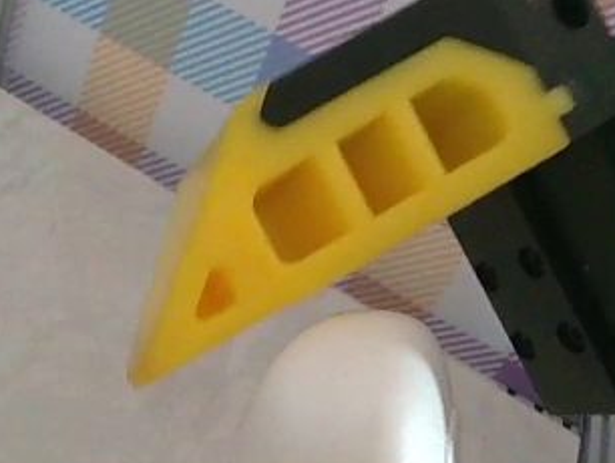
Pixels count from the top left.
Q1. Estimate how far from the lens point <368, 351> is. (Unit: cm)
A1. Roughly 8.3 cm from the viewpoint.

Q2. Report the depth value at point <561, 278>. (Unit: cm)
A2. I'd estimate 14.3 cm.

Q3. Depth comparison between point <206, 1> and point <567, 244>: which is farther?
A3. Point <206, 1> is further.

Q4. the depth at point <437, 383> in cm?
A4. 8.7 cm or so.

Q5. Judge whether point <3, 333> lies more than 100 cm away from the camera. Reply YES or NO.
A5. NO

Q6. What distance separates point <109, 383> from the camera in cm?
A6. About 52.6 cm.

